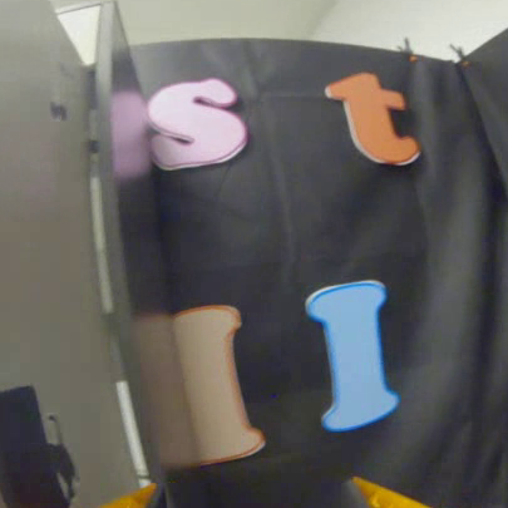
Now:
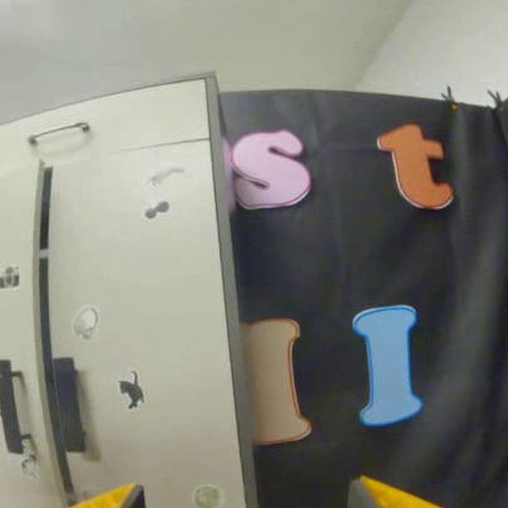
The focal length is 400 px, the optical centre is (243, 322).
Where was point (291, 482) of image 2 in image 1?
[247, 502]
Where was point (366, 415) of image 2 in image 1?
[331, 419]
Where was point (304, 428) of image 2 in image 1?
[254, 440]
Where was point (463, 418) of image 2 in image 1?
[447, 412]
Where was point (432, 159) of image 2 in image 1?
[392, 110]
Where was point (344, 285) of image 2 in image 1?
[293, 259]
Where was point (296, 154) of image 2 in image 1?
[228, 105]
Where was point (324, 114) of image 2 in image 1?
[261, 62]
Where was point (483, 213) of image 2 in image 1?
[454, 172]
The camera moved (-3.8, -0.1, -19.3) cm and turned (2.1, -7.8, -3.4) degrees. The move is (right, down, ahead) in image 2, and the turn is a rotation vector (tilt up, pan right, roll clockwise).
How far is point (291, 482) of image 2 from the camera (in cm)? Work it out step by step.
In image 1: (247, 502)
Lens distortion: too large to triangulate
Estimated depth: about 89.1 cm
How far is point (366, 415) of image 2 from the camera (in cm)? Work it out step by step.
In image 1: (331, 419)
Lens distortion: too large to triangulate
Estimated depth: about 89.1 cm
